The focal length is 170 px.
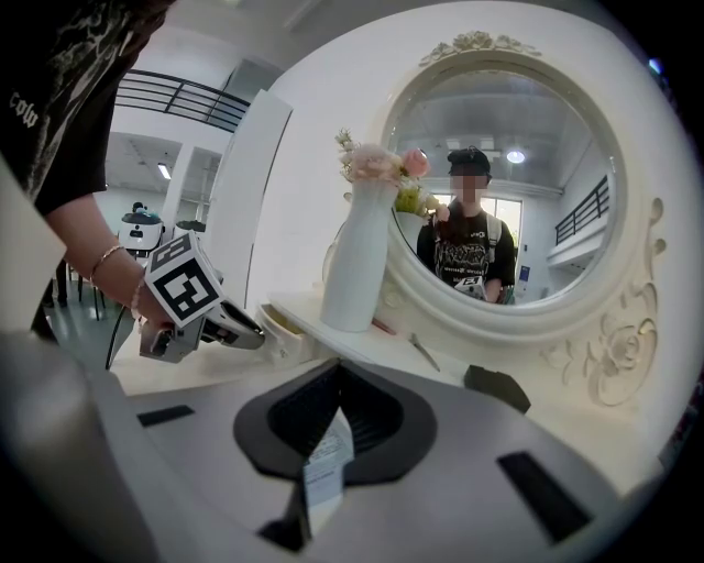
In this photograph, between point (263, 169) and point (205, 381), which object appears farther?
point (263, 169)

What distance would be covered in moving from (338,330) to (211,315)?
0.174 m

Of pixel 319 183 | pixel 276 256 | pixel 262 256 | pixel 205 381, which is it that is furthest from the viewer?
pixel 262 256

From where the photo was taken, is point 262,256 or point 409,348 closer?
point 409,348

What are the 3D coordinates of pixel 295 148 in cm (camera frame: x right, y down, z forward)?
(-24.5, -61.7, 64.0)

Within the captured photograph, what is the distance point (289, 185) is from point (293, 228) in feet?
0.741

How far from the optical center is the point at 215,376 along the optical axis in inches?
7.13

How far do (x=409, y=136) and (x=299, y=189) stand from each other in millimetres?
419

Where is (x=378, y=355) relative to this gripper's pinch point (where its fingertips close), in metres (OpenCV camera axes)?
(0.047, 0.043, 0.093)

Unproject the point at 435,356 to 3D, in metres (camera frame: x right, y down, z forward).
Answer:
(0.127, 0.111, 0.212)

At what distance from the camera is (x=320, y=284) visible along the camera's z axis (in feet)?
1.344

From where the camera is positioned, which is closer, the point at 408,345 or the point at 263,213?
the point at 408,345

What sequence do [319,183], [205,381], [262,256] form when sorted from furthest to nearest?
1. [262,256]
2. [319,183]
3. [205,381]

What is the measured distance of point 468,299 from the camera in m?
0.201

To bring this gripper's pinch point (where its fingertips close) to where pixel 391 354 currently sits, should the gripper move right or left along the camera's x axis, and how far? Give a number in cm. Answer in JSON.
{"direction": "right", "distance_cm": 6.5}

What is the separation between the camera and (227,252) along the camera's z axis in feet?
2.563

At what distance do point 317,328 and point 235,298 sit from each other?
897 millimetres

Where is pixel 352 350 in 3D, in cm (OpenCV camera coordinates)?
(0.6, 8.9, 20.2)

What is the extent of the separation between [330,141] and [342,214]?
0.308m

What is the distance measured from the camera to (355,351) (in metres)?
0.200

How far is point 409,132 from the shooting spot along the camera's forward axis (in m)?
0.291

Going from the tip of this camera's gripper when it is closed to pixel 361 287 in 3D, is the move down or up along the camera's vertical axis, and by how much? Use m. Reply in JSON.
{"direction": "up", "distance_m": 0.043}

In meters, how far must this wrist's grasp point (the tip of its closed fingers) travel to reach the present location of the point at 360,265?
0.150

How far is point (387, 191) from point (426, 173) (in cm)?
6.1

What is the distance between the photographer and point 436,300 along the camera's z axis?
227mm

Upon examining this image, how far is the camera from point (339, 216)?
0.410 m

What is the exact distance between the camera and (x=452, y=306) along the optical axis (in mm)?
211
